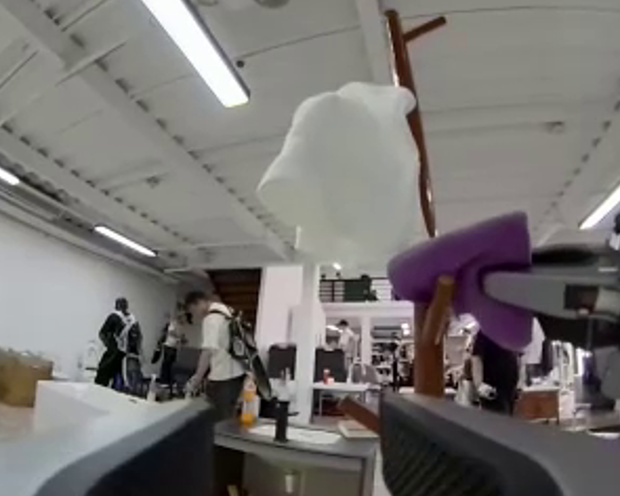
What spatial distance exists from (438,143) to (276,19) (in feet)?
5.32

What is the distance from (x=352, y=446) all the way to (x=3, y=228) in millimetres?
4621

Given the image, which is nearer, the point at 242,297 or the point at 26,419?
the point at 26,419

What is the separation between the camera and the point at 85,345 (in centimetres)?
421.4

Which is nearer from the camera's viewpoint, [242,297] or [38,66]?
[38,66]

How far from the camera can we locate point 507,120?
7.013ft

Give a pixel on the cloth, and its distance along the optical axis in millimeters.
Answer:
[463, 265], 245 millimeters

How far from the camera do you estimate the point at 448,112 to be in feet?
7.01

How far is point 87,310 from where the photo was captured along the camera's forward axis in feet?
14.08

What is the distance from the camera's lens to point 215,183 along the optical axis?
3.22 m

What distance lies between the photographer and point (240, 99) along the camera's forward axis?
175.5cm

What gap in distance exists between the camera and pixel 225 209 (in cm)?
358.5

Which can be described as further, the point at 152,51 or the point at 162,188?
the point at 162,188

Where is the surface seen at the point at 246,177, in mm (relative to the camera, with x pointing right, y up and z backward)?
(-647, 729, -3180)

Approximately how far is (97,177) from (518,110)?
4.18m

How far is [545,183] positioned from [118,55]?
3.95 meters

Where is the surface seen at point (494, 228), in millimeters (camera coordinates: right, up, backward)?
(147, 16, -233)

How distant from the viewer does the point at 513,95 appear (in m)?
1.90
